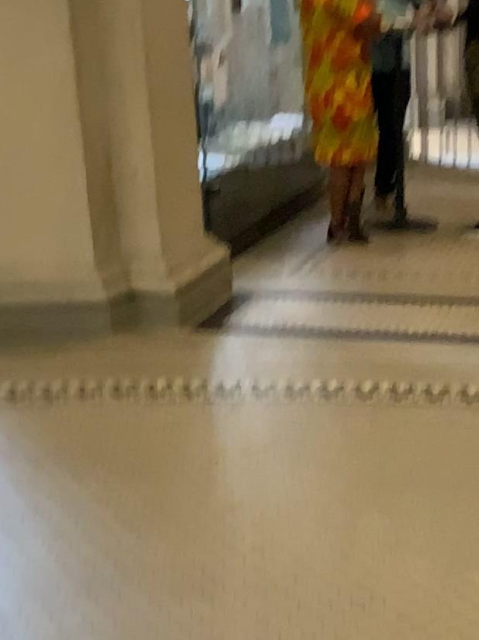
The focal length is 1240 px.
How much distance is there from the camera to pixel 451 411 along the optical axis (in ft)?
13.2

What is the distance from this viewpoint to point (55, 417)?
166 inches

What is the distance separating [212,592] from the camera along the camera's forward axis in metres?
2.92

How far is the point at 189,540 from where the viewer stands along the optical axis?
3.21m

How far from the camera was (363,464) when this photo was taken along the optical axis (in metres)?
3.63

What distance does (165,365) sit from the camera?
466 centimetres

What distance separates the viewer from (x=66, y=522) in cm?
337
